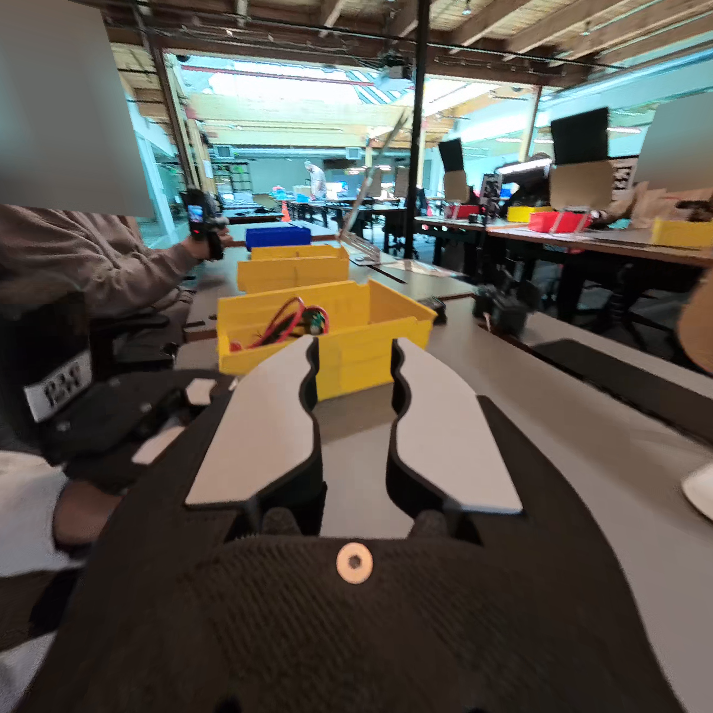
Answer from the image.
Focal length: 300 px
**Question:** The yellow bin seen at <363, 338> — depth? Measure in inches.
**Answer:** about 15.2 inches

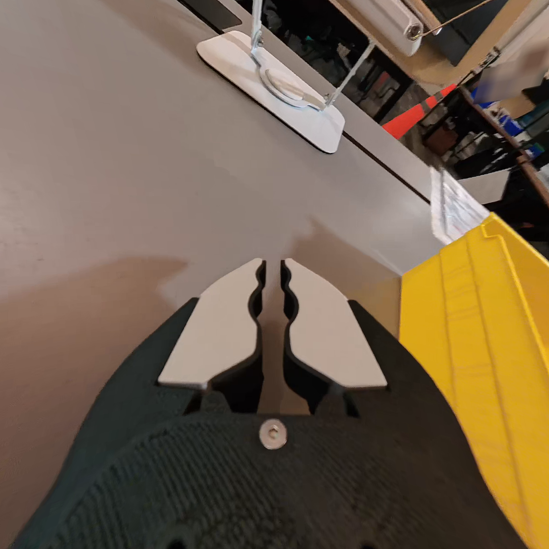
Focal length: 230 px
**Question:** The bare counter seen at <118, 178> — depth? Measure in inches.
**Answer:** about 6.7 inches

